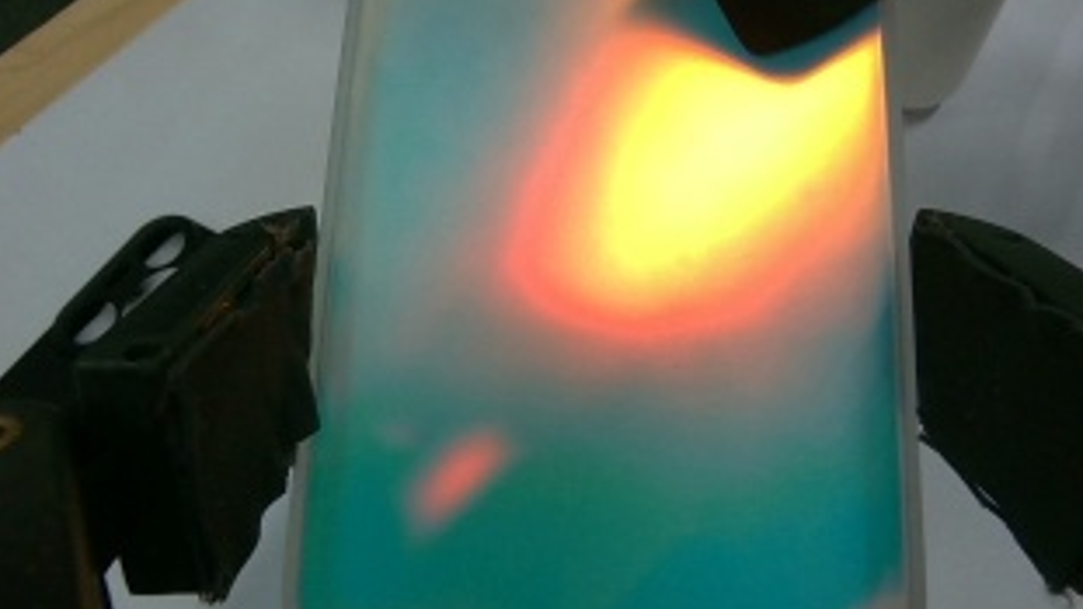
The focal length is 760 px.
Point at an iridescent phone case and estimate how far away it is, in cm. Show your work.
Location: (614, 464)
Opposite edges: (329, 229), (893, 229)
Span in the image = 893 - 329 = 564 px
Actual span: about 6.4 cm
Distance from the camera = focal length * actual span / span in the image = 760 * 6.4 / 564 = 8.6 cm
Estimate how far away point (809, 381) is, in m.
0.080
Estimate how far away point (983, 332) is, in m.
0.077
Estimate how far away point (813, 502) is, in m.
0.078
